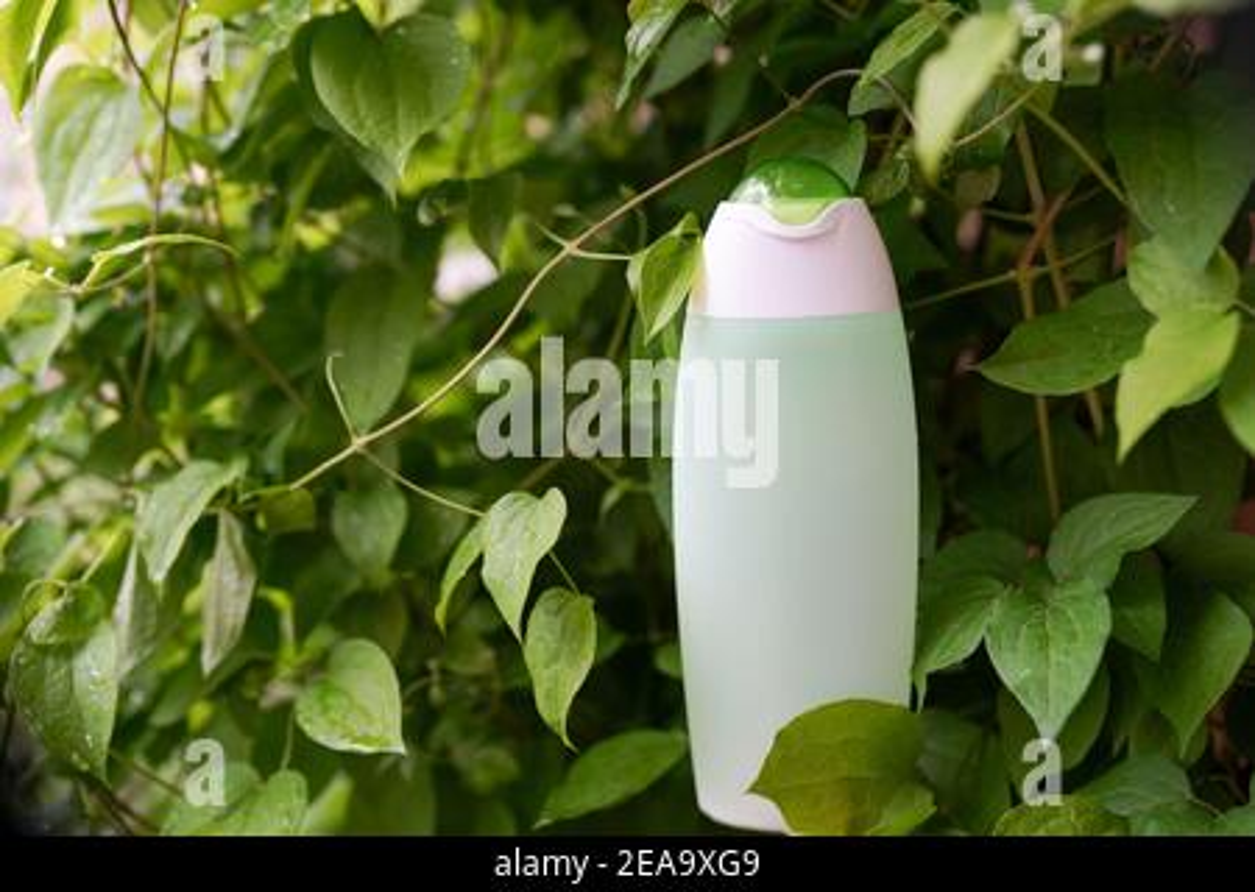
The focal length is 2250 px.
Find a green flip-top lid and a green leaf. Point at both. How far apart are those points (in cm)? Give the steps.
Green flip-top lid: pixel (793, 188), depth ≈ 64.7 cm
Green leaf: pixel (846, 770), depth ≈ 66.9 cm
Gap in the image plane ≈ 17.1 cm
Depth gap = 66.9 - 64.7 = 2.2 cm
Distance = sqrt(gap in the image plane^2 + depth gap^2) = sqrt(17.1^2 + 2.2^2) = 17.2 cm
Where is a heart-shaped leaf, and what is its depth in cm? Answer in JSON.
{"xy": [389, 79], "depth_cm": 70.6}
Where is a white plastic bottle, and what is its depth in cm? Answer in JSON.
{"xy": [818, 494], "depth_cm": 65.3}
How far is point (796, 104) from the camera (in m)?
0.70
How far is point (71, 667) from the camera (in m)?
0.71
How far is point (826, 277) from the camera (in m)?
0.65
